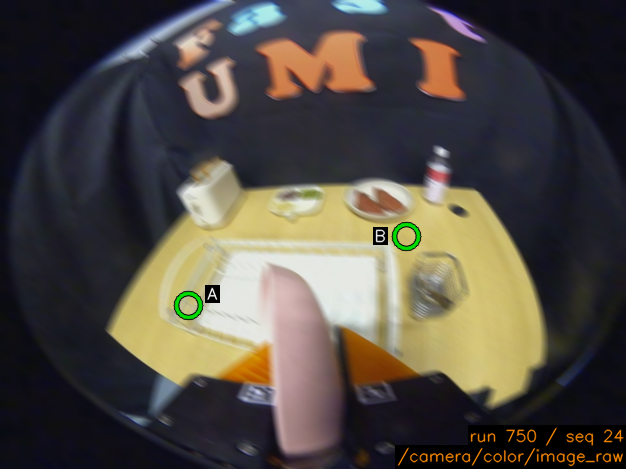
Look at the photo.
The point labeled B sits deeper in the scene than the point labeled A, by 107 mm.
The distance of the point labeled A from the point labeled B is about 527 mm.
